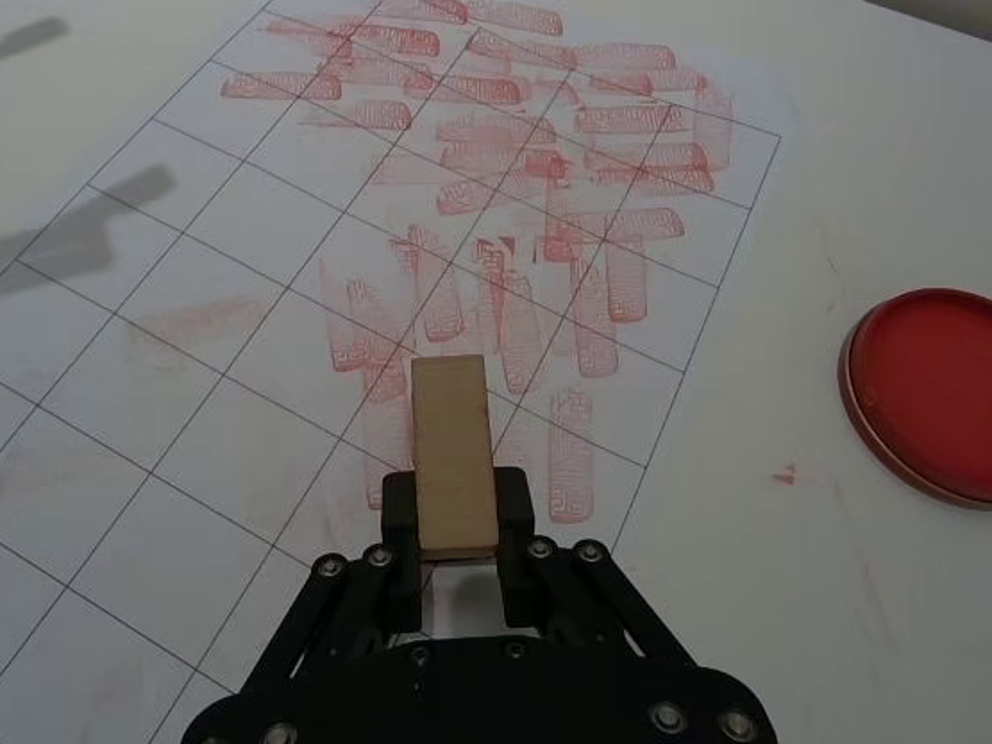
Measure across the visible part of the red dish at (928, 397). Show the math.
Real span ≈ 6.2 cm
Edge pixels: (924, 288), (924, 492)
Span in the image = 492 - 288 = 204 px
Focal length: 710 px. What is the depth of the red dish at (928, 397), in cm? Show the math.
Depth = focal length * real span / span in the image = 710 * 6.2 / 204 = 21.6 cm
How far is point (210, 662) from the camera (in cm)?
18.1
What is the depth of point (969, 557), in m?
0.193
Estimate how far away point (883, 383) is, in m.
0.207
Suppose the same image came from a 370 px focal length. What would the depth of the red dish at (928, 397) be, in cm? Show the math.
Depth = focal length * real span / span in the image = 370 * 6.2 / 204 = 11.2 cm
